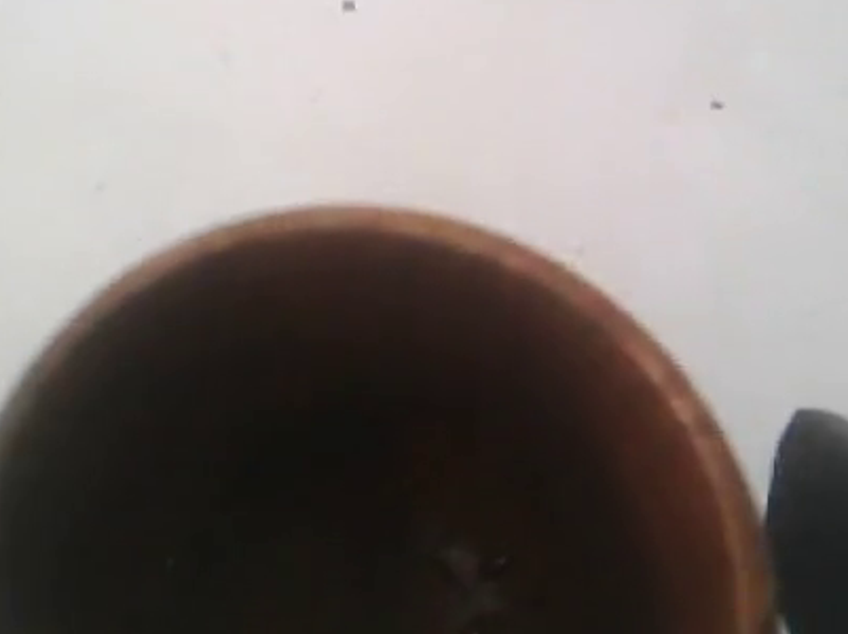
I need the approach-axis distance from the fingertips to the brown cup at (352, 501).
It's 31 mm.

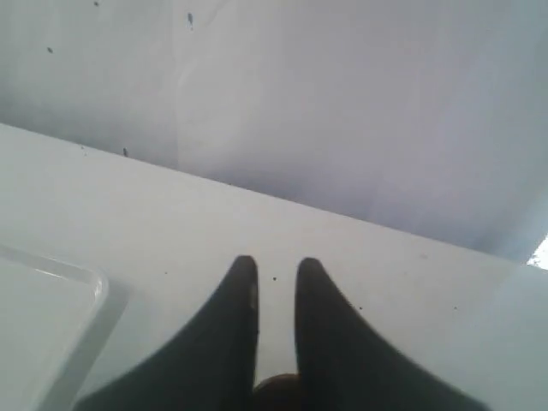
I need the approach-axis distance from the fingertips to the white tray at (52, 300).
It's 208 mm.

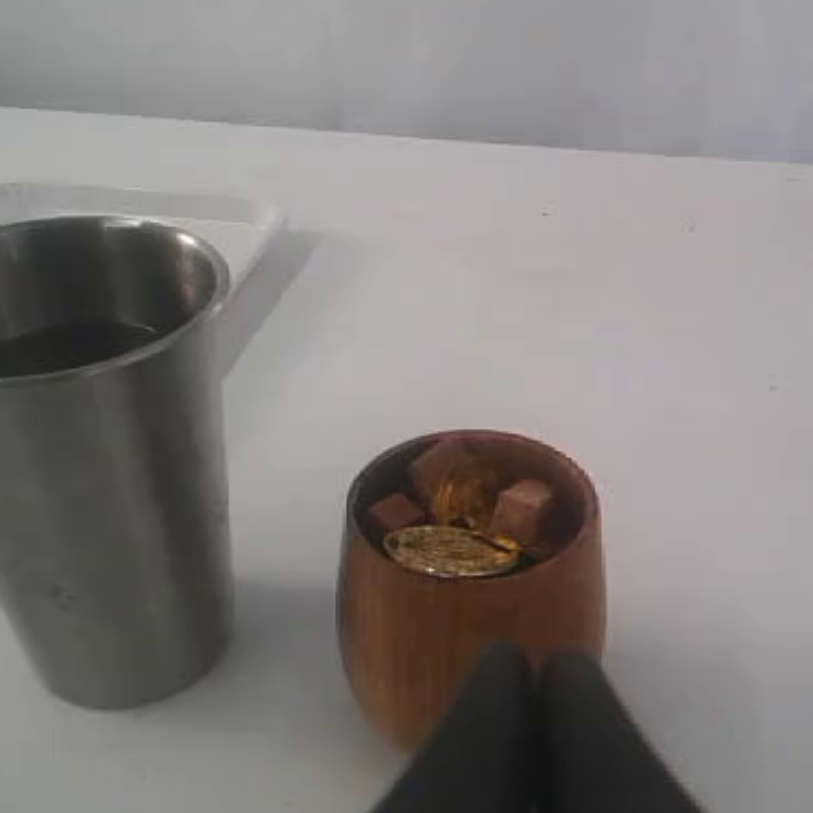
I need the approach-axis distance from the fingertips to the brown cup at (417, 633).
It's 140 mm.

